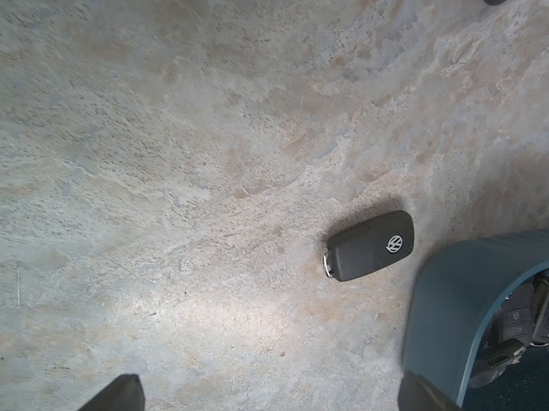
[request] If a tag for the gripper must sit beside it facing away from the black car key at column 371, row 245, should it go on the gripper's left or right side?
[reply] left
[request] If this photo were printed on thin paper and viewed from the front, which side would the dark teal storage box at column 449, row 301 be on, right or left?
[reply] right
[request] When laying out callouts, which side of the black car key at column 371, row 245, right or left, is nearer the gripper?
[reply] left
[request] To slide the dark teal storage box at column 449, row 301 away from the centre of the photo, which side of it should I push, left or right?
[reply] left
